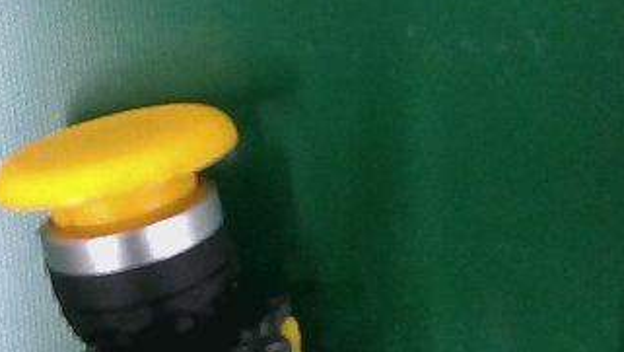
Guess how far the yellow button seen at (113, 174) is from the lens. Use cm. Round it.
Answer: 13 centimetres from the camera.
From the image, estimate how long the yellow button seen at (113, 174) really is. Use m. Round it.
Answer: Around 0.04 metres long.
